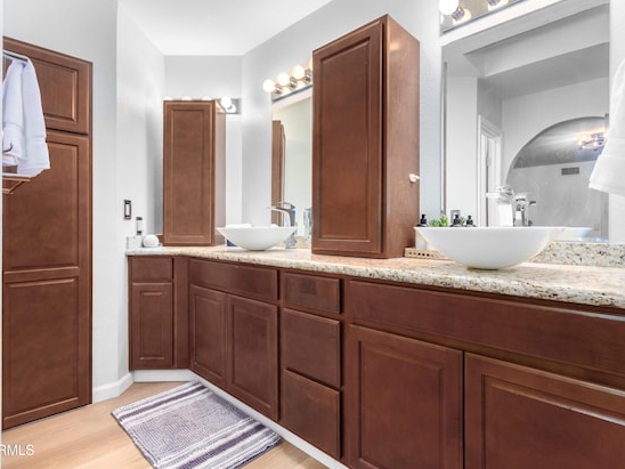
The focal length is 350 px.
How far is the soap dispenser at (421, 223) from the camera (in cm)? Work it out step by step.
Edge pixels: (421, 214), (422, 249)
Actual size ≈ 17.9 cm
Apparent size = √((422 - 421)² + (249 - 214)²) = 35 px
Distance = focal length · actual size / apparent size = 350 · 17.9 / 35 = 179.0 cm
